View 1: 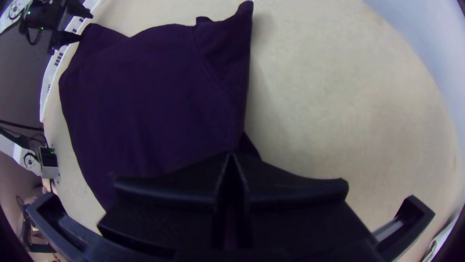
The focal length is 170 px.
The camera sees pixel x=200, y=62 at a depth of 0.15 m.
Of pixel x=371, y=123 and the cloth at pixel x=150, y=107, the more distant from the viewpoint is the cloth at pixel x=150, y=107.
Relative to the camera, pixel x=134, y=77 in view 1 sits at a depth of 0.18 m.
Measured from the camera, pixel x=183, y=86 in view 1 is 0.16 m away.
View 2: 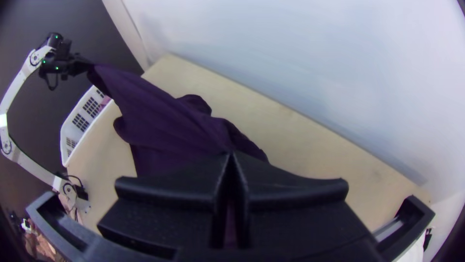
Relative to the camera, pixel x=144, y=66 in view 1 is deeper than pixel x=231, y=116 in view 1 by 0.03 m.
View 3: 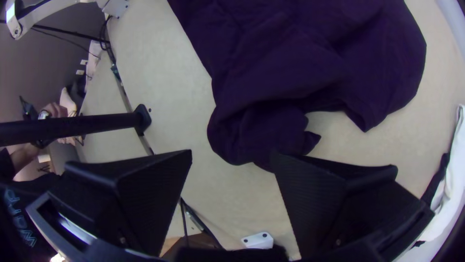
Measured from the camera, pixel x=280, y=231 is 0.22 m away.
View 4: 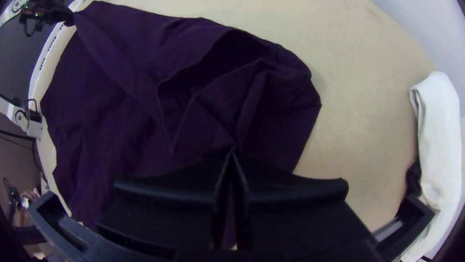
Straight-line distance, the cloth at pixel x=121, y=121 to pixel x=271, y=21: 0.23 m.
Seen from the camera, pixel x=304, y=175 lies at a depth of 0.15 m.
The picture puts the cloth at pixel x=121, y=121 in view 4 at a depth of 0.18 m.
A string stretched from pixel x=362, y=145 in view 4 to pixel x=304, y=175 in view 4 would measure 0.08 m.
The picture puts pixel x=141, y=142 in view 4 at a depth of 0.17 m.
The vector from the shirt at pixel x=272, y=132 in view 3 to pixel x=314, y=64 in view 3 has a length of 0.08 m.
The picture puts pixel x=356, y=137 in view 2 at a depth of 0.38 m.
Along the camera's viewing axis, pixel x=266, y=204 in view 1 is 0.04 m out.
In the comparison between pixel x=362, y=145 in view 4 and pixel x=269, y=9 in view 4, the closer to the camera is pixel x=362, y=145 in view 4.
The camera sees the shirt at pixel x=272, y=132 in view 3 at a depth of 0.15 m.
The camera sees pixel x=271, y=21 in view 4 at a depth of 0.19 m.
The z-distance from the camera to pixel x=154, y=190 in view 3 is 0.06 m.
